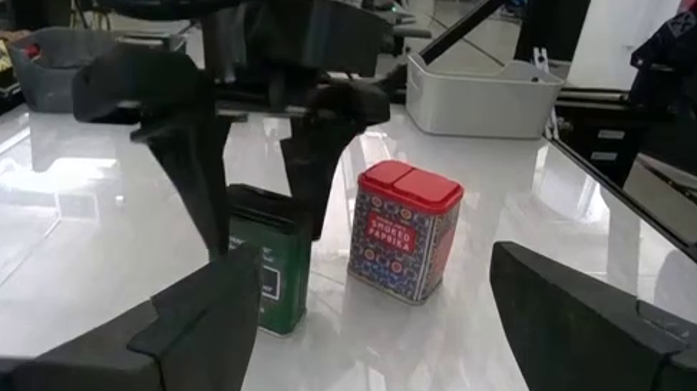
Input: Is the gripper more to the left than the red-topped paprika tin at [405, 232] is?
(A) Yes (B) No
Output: (A)
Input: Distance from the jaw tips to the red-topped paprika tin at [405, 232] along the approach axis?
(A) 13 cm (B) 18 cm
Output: (B)
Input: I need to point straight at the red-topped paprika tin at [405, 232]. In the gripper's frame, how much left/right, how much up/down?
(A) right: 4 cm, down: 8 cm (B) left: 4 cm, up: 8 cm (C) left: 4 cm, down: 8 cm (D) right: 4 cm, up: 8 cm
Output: (A)
